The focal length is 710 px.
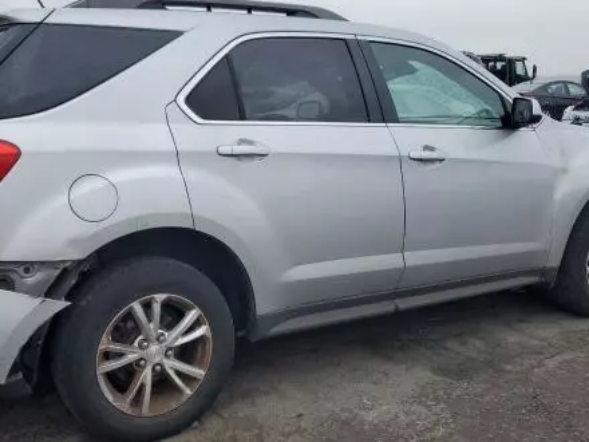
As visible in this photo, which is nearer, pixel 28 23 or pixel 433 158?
pixel 28 23

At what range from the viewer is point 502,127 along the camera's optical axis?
382 cm

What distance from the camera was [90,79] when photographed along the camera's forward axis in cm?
265

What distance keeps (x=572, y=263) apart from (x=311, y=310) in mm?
1829

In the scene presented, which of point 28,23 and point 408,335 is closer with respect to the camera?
point 28,23

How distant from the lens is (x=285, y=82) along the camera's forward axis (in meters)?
3.14

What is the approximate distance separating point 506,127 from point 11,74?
2.52 m

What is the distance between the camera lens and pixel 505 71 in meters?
23.0

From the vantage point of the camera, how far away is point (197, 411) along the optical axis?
9.39 ft

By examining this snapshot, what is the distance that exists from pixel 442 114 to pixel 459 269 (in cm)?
80

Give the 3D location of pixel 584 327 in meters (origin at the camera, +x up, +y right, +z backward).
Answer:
(-0.63, 1.70, -4.25)

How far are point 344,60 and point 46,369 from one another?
1912mm

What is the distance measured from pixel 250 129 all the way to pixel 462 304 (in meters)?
2.35

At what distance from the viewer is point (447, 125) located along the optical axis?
3623mm

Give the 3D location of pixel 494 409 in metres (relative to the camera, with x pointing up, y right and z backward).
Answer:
(-0.83, 0.88, -3.15)

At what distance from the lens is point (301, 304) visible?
3.14 metres

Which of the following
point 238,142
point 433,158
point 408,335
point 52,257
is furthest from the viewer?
point 408,335

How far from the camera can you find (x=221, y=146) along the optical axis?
9.20 ft

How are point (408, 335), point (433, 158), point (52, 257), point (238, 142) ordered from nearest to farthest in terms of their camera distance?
point (52, 257)
point (238, 142)
point (433, 158)
point (408, 335)

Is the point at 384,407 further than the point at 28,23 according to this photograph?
Yes

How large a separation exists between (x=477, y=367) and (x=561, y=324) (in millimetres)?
948

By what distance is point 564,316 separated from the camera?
4.42 m

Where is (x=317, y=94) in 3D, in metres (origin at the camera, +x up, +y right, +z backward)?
(0.57, 0.10, -3.22)
